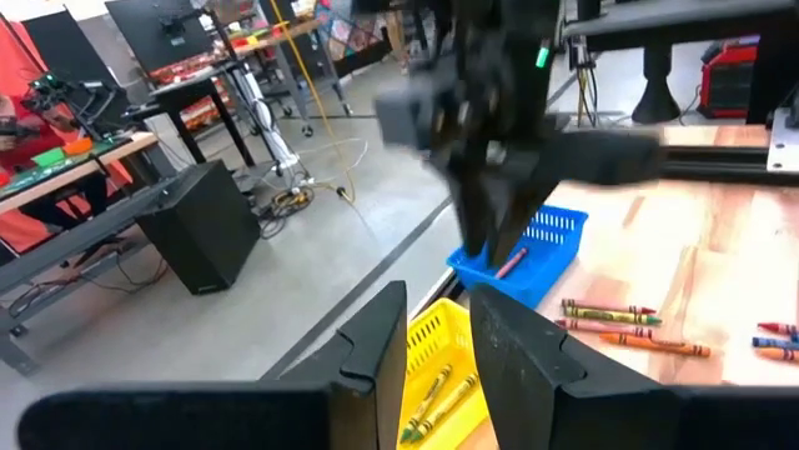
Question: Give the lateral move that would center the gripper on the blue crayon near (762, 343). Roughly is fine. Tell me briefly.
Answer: Looks like 12 inches right.

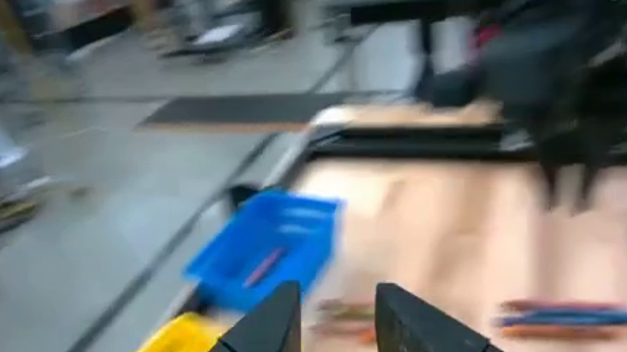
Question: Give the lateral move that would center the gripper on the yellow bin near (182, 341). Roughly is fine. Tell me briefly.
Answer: Looks like 5 inches left.

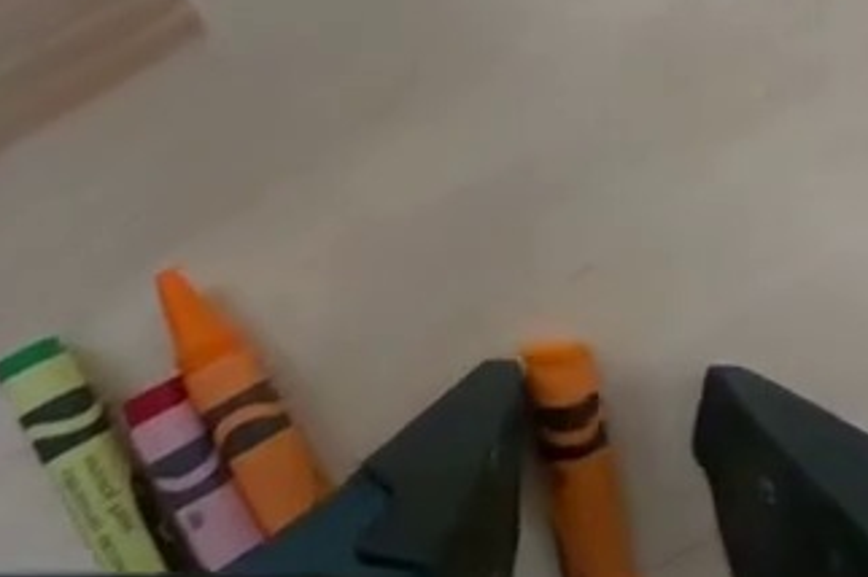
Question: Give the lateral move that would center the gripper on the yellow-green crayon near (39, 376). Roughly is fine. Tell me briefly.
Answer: Looks like 3 inches left.

